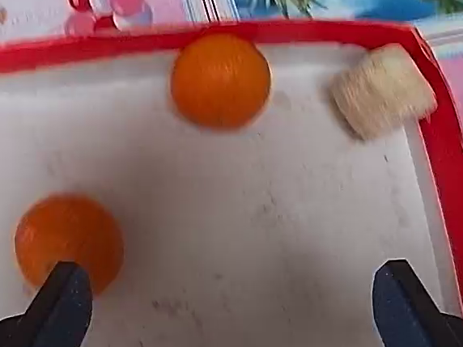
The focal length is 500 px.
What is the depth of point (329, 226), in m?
0.18
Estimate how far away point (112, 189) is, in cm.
18.1
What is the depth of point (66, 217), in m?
0.15
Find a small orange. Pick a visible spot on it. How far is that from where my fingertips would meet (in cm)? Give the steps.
Where the fingertips would meet: at (230, 267), depth ≈ 13.1 cm
Small orange: at (222, 72), depth ≈ 16.9 cm
Ahead = object depth - fingertip depth = 16.9 - 13.1 = 3.8 cm
Right of the fingertips ≈ -0.3 cm
Down from the fingertips ≈ -5.7 cm
Straight-line distance = √(ahead² + right² + down²) = √(3.8² + (-0.3)² + (-5.7)²) = 6.9 cm
